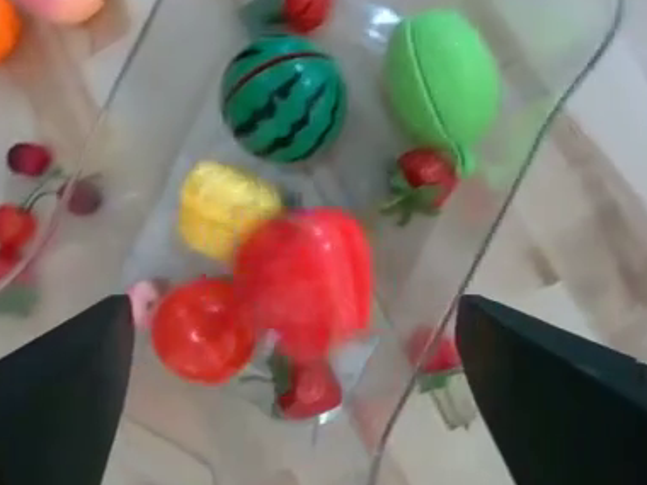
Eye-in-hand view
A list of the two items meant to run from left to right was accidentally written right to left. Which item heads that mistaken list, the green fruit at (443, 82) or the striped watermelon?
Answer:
The green fruit.
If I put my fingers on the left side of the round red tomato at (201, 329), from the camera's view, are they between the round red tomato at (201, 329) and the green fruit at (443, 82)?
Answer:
No.
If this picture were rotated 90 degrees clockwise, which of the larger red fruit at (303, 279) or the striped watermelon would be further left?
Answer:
The larger red fruit.
